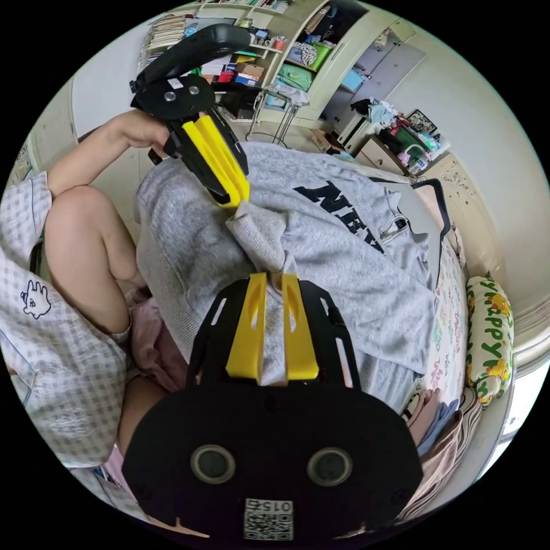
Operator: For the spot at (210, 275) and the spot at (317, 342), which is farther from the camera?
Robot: The spot at (210, 275) is further.
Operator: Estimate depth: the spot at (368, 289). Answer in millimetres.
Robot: About 276 mm.
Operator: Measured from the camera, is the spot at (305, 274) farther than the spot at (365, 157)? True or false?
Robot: false
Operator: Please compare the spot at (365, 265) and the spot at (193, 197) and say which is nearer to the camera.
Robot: I'd say the spot at (193, 197).
